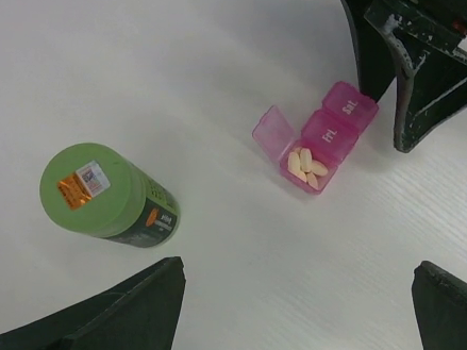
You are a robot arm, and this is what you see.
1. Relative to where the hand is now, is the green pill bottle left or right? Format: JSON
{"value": "left"}
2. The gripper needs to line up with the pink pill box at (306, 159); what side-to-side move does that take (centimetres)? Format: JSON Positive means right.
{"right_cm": 0.8}
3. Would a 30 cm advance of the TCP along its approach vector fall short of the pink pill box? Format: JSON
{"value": false}
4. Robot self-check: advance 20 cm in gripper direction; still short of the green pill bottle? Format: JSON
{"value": false}
